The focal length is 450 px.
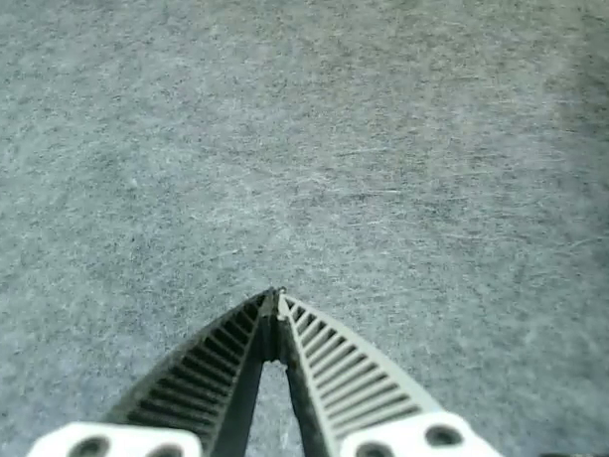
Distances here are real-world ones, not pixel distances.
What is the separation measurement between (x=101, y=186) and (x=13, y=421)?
0.353 ft

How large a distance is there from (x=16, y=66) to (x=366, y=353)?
0.919 ft

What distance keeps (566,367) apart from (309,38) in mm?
207

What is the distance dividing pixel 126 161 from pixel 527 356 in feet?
0.656

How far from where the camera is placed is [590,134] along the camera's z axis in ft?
0.696

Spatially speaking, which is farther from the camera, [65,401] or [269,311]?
[65,401]

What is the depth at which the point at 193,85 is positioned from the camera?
0.248 metres

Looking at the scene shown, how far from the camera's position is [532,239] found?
190 millimetres

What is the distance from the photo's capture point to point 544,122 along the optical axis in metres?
0.217

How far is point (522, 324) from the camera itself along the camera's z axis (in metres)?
0.174

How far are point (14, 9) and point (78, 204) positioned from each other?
0.571ft

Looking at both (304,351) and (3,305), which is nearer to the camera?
(304,351)

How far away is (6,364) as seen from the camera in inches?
7.22

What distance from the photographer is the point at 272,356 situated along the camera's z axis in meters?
0.123

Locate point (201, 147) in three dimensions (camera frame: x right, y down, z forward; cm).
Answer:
(-5.2, -4.1, 22.8)

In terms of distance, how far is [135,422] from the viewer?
0.080 meters

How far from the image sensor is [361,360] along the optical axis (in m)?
0.098

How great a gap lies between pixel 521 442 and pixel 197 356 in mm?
122

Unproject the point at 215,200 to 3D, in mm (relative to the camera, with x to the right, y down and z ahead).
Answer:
(-42, -13, 212)

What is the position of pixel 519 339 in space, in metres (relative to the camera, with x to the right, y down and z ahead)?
(0.082, 0.042, 0.171)

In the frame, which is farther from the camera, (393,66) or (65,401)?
(393,66)

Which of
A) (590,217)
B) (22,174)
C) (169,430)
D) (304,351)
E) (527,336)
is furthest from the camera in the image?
(22,174)

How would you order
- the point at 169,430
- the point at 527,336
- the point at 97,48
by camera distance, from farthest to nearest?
1. the point at 97,48
2. the point at 527,336
3. the point at 169,430
